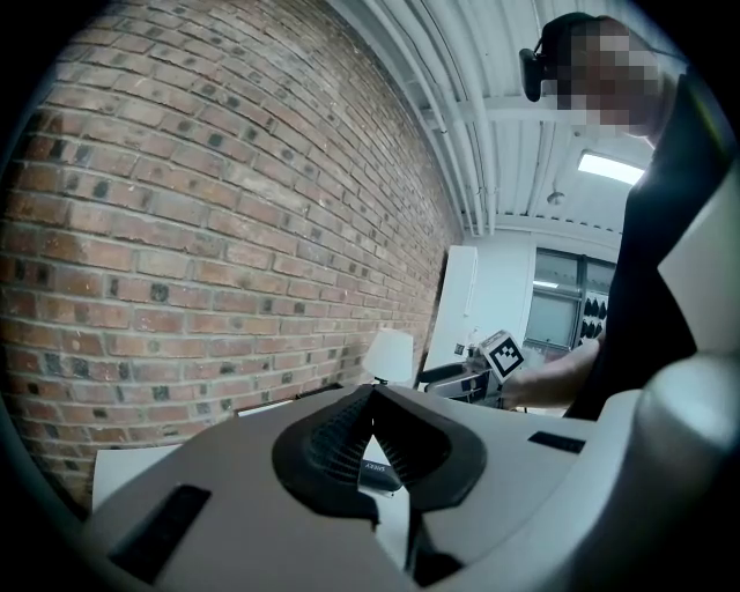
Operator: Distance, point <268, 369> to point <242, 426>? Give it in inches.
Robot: About 20.1 in.
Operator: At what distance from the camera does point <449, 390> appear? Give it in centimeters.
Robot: It's about 25.8 cm away.
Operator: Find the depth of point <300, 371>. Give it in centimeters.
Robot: Depth: 56.1 cm.
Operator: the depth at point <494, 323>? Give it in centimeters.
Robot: Maybe 219.6 cm.
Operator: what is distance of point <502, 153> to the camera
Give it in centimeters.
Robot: Looks like 125.2 cm.
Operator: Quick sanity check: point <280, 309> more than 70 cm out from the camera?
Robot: no
